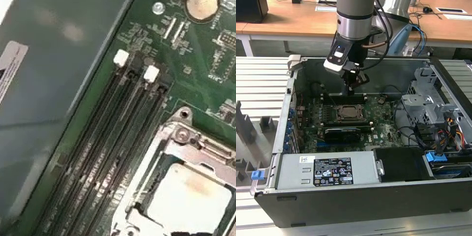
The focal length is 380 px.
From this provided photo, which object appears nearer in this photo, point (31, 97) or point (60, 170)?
point (31, 97)

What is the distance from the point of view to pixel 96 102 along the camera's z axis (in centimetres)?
24.5

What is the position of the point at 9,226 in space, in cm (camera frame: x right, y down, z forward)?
(-6.9, 7.0, 25.4)

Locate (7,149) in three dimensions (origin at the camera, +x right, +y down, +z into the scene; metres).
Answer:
(-0.050, 0.014, 0.181)

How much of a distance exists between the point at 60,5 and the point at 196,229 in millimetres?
156

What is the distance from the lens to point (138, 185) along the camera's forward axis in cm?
24.1

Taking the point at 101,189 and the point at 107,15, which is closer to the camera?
the point at 107,15

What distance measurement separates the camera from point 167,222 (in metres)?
0.23

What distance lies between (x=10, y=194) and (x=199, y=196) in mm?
112

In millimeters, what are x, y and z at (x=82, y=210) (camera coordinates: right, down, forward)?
(-22, 59, 248)

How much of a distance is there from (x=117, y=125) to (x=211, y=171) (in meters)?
0.07

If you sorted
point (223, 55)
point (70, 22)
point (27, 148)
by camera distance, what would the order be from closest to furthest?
point (70, 22) < point (27, 148) < point (223, 55)

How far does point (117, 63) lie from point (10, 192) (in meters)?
0.10

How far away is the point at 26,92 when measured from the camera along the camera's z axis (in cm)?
16.5

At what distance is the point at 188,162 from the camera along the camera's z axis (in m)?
0.23

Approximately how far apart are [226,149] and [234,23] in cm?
8.0

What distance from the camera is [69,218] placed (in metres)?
0.25

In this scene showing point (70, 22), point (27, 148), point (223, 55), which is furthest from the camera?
point (223, 55)

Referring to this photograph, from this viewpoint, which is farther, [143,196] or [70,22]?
[143,196]

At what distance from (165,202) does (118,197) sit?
0.101ft

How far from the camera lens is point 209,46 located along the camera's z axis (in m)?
0.23

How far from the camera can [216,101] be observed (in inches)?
9.19

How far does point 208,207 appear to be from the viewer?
0.748 ft
